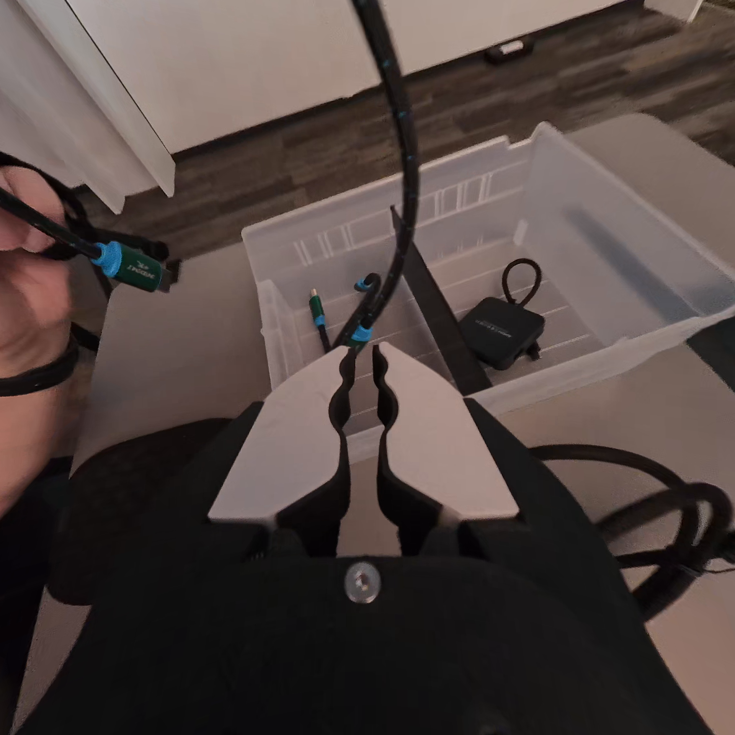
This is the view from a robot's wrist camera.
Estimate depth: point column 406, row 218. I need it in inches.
4.6 in
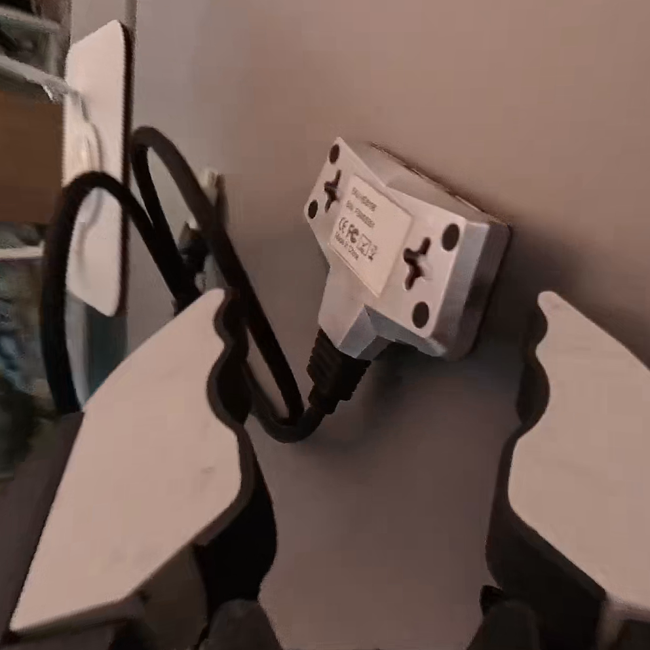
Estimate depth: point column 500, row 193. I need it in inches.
6.2 in
